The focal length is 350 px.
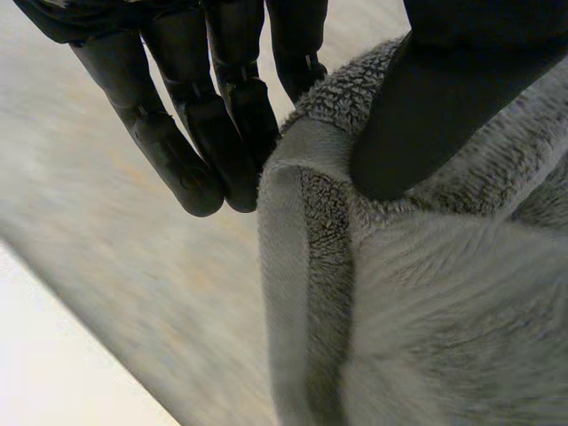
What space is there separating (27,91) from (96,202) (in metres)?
0.22

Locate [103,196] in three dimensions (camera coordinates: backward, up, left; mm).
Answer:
(-559, 31, 293)

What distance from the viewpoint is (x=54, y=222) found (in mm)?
555

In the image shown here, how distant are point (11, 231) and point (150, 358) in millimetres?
301

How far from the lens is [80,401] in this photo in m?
0.51

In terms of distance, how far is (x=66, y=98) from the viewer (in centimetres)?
56.9

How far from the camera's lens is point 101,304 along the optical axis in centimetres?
54.3

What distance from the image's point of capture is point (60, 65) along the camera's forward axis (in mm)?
573

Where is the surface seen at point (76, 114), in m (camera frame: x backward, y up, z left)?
(-0.568, 0.166, 0.342)

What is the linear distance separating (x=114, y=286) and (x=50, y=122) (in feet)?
0.95

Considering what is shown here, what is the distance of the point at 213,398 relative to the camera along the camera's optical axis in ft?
1.78

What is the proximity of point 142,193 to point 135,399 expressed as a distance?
0.32 m

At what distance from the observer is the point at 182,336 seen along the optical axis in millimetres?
548

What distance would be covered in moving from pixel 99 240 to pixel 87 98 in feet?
0.78

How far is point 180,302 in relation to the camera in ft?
1.81

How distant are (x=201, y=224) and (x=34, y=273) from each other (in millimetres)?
272

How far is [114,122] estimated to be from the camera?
1.872 ft

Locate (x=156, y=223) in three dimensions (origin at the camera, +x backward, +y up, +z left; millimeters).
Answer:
(-557, -12, 205)
